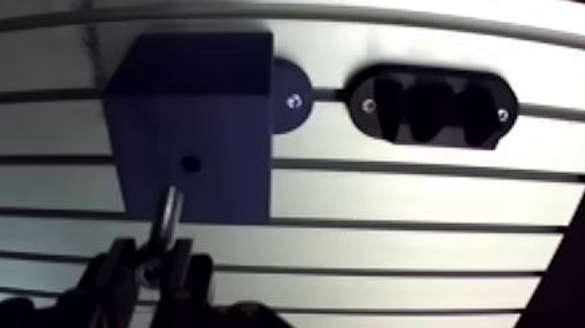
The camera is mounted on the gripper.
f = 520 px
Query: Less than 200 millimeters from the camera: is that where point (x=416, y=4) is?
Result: no
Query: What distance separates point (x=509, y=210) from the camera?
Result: 344 millimeters
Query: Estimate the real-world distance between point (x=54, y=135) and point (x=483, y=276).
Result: 338 millimeters
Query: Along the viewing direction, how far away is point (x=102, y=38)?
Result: 269 millimeters
